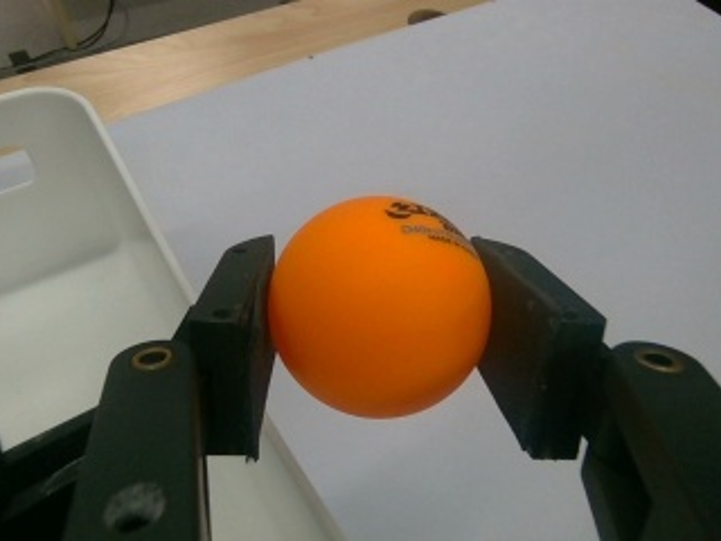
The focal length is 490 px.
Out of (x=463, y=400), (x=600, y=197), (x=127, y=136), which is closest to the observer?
(x=463, y=400)

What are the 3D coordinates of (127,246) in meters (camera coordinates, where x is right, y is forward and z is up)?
(-0.125, 0.253, 0.013)

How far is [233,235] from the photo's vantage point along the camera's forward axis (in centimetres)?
28.0

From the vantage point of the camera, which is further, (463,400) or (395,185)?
(395,185)

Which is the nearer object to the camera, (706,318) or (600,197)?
(706,318)

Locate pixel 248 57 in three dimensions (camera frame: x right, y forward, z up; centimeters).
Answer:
(-9.4, 40.5, 18.0)

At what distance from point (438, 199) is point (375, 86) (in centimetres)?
11.4

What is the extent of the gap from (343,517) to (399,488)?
1.11 inches

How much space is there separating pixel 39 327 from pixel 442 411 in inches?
7.96

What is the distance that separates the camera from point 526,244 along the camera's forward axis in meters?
0.31

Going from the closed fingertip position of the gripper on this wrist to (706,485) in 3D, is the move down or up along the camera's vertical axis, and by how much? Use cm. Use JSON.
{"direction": "down", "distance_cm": 2.0}

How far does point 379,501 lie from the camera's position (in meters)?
0.21

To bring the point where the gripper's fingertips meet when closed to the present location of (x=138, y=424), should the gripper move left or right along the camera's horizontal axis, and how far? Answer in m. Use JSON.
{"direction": "left", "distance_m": 0.028}

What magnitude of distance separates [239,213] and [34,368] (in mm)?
135

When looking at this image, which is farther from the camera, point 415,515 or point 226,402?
point 415,515

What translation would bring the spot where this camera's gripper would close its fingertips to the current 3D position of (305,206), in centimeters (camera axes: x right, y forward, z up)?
(-3.5, 18.7, 4.1)

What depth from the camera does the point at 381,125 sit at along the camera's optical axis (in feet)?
1.15

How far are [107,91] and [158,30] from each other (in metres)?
1.36

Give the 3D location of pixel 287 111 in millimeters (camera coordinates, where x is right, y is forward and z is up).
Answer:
(-52, 344, 113)

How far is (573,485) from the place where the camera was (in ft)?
0.76

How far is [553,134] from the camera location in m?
0.37

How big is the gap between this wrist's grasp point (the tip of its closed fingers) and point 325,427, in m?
0.14

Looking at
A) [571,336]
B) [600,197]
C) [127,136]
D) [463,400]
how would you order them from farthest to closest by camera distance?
[600,197] > [127,136] > [463,400] > [571,336]

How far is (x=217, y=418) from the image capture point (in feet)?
0.25

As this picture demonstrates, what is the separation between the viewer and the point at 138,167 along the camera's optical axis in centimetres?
30.1

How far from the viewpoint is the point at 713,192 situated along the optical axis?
1.180 ft

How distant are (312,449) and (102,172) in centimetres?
15.6
